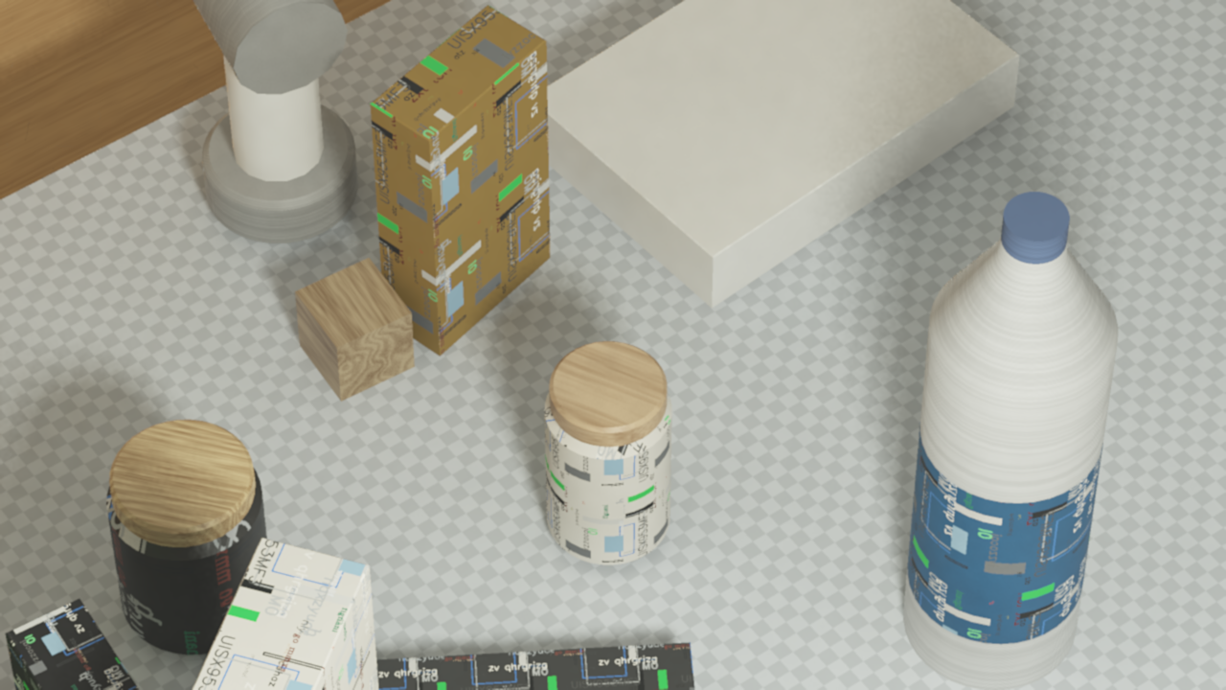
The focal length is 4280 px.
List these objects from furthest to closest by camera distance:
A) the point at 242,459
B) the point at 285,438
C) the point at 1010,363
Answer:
the point at 285,438 > the point at 242,459 > the point at 1010,363

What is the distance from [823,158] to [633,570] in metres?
0.27

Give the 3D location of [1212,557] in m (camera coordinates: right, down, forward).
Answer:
(0.308, 0.109, 2.199)

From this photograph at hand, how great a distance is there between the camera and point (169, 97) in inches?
107.00

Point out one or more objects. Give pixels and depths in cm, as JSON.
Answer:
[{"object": "cube", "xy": [354, 329], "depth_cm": 223.7}, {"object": "jar", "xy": [608, 453], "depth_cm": 212.0}]

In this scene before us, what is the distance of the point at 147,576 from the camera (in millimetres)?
2109

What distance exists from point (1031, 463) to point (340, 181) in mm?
489

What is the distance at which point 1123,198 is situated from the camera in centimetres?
235.4

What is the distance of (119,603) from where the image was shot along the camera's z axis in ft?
7.15

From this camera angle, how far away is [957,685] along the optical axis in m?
2.15

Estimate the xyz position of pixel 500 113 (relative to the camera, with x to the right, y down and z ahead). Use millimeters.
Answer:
(-58, -119, 2195)

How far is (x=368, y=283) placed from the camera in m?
2.26

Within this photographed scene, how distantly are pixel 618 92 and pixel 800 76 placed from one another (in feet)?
0.33

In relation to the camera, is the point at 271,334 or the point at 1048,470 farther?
the point at 271,334

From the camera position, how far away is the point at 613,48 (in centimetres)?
236.7

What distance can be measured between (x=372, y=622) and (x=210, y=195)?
19.19 inches

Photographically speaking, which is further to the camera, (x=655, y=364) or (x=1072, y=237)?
(x=1072, y=237)

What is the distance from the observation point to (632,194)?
90.80 inches
